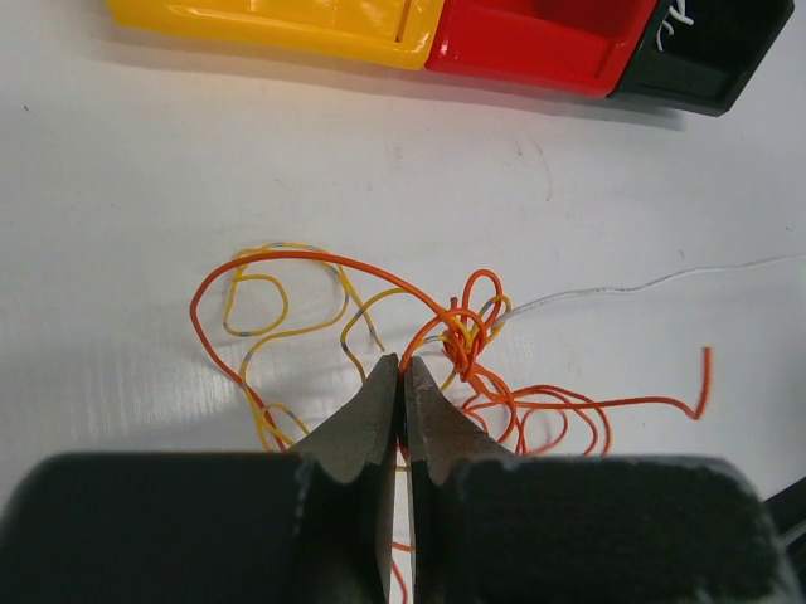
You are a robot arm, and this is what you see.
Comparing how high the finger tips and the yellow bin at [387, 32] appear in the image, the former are lower.
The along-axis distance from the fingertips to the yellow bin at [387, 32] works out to 131mm.
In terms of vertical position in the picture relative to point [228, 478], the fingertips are further up.
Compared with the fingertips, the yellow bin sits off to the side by 4mm to the left.
